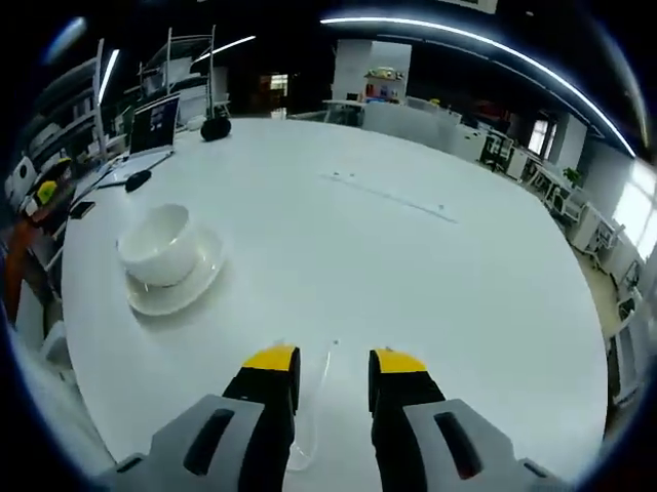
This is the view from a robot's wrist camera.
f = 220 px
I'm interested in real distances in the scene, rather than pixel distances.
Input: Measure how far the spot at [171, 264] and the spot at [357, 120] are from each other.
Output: ~514 cm.
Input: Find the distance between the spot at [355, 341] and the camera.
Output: ~18 cm.
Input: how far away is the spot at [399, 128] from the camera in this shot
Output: ~89 cm.
